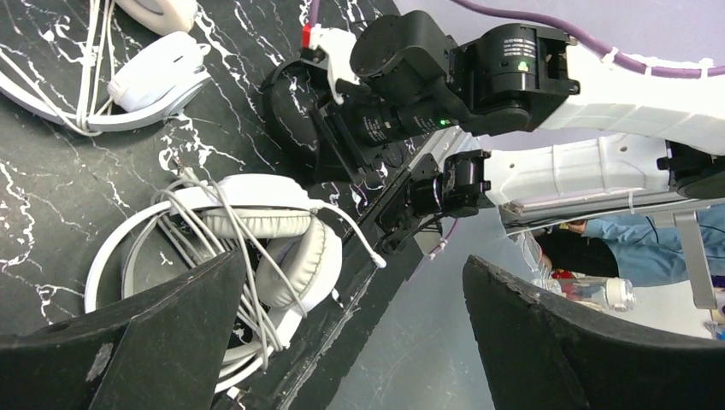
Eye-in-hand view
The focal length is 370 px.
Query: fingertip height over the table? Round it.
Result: 27 centimetres
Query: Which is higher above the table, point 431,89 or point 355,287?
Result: Point 431,89
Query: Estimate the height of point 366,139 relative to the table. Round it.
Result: 12 centimetres
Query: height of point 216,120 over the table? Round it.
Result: 0 centimetres
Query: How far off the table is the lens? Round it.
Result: 38 centimetres
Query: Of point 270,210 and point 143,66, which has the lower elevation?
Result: Point 143,66
